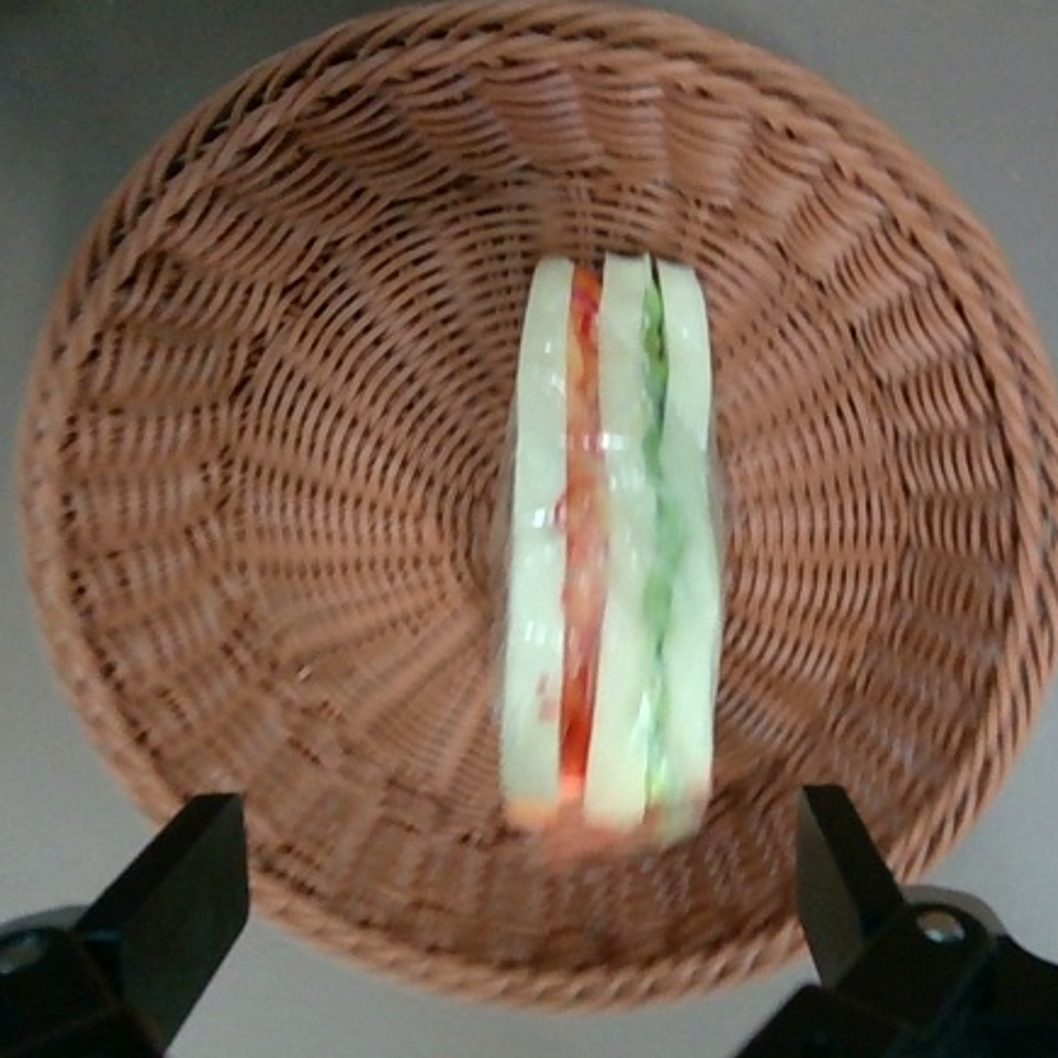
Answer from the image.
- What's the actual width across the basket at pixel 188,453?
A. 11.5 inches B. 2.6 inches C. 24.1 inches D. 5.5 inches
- A
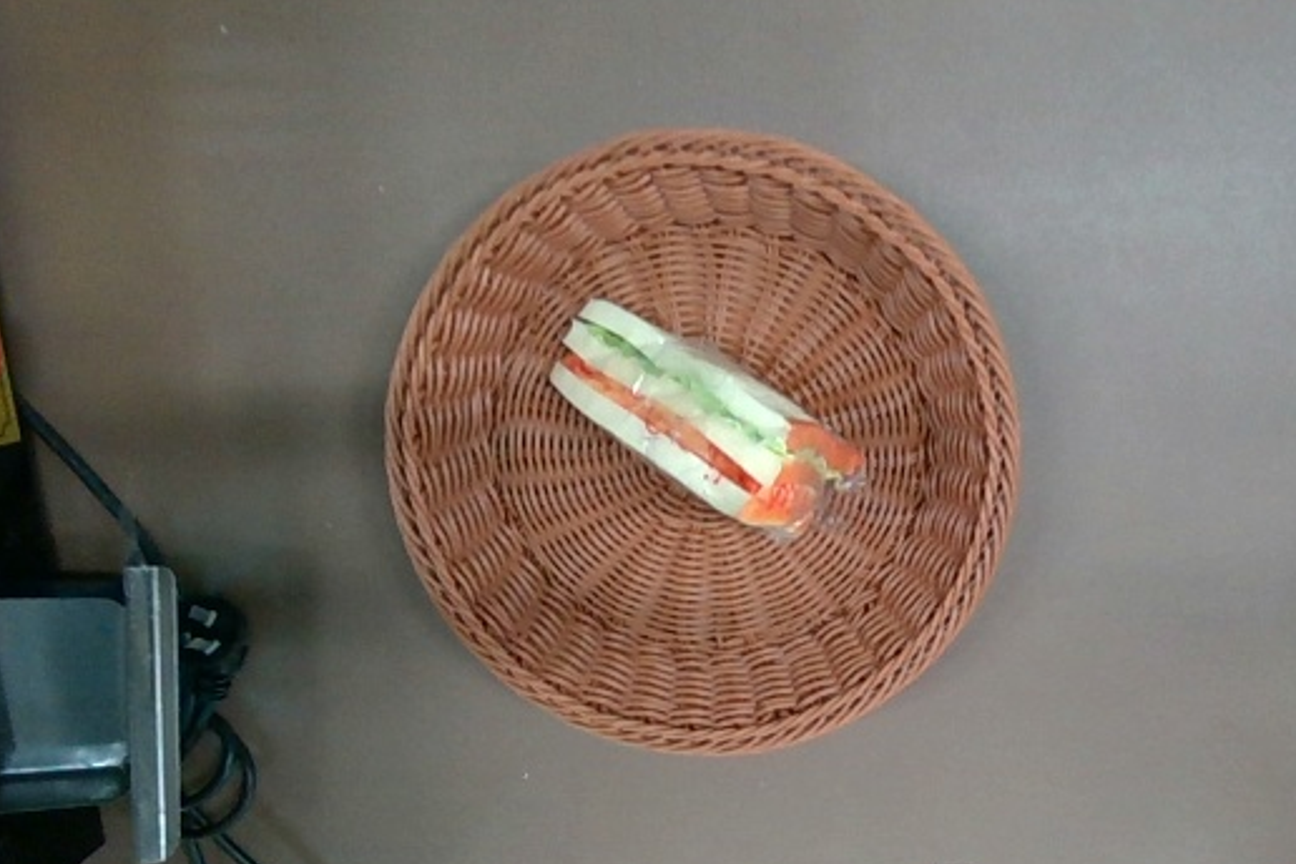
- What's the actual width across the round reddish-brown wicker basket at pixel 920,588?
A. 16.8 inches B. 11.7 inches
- B
